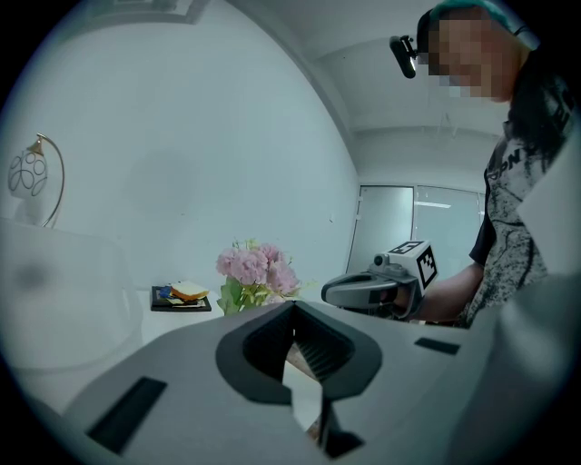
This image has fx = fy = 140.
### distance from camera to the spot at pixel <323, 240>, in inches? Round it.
55 in.

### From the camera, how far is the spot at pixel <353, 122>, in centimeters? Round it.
205 cm.

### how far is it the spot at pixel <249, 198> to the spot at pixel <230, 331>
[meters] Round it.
0.68 m.

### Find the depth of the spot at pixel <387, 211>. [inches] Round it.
79 in.

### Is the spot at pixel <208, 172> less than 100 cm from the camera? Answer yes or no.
Yes.

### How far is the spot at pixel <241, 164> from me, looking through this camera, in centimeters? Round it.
61 cm.

